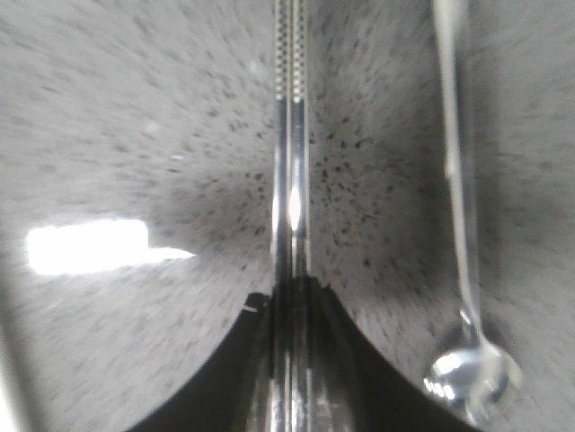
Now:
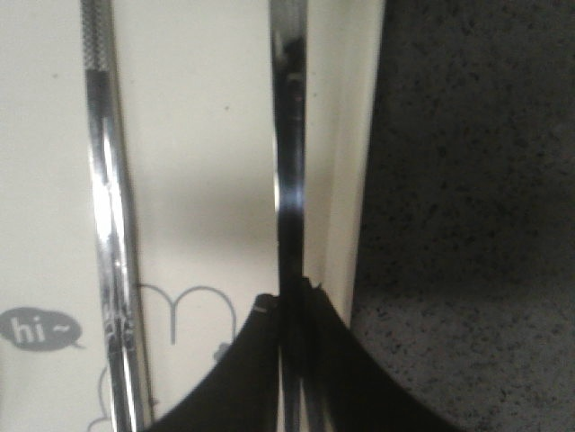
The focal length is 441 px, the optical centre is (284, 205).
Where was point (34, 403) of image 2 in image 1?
out of view
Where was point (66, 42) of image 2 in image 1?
out of view
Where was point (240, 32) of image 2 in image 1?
out of view
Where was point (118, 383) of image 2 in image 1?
out of view
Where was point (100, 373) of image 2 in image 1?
out of view
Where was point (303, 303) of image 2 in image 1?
on the gripper
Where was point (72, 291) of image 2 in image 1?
out of view
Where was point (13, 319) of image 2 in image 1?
out of view
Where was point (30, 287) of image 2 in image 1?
out of view
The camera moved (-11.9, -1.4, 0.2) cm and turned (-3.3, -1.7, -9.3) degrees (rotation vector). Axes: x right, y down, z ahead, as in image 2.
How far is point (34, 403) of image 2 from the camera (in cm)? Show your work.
In image 1: out of view, so can't triangulate
Depth ≈ 17.3 cm
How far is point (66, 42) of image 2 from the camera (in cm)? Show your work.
In image 1: out of view, so can't triangulate
Depth ≈ 13.9 cm
